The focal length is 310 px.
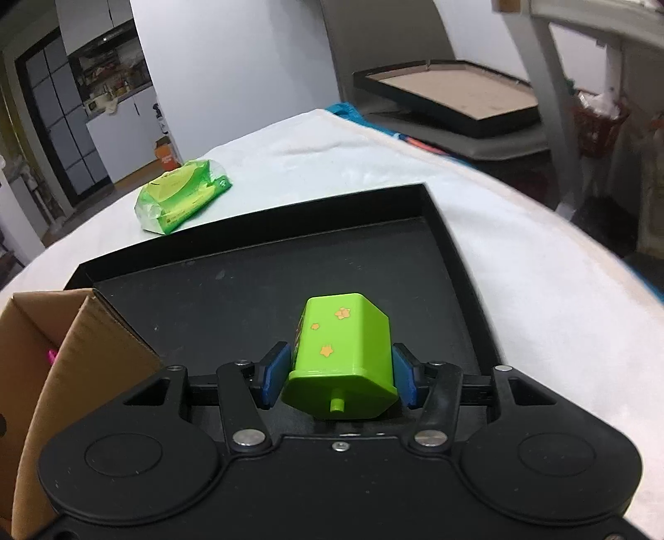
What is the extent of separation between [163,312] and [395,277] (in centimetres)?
20.4

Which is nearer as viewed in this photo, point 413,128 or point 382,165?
point 382,165

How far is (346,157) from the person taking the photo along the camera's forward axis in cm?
41.3

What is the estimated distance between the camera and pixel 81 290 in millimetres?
126

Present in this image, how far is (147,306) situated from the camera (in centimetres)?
25.6

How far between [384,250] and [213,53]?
1467mm

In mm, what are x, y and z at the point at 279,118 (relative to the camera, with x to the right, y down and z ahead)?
(-315, -810, 1441)

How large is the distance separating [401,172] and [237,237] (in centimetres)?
20.1

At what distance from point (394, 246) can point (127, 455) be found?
23.2cm

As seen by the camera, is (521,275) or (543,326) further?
(521,275)

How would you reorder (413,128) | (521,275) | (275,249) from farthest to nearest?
(413,128) → (275,249) → (521,275)

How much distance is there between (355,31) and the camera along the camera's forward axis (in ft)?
2.002

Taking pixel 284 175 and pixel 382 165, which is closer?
pixel 382 165

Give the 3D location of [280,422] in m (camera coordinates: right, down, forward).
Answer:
(-0.035, 0.086, 0.163)

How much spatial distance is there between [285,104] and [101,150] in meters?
1.789

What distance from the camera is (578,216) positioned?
18.86 inches

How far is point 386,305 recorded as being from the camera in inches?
8.30

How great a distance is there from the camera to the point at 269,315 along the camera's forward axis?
8.74 inches

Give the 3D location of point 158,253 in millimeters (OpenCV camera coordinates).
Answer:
(-192, -22, 285)

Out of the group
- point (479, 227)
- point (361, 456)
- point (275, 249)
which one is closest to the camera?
point (361, 456)

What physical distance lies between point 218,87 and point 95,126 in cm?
154.6

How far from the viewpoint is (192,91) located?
1158 millimetres

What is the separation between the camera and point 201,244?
281 mm
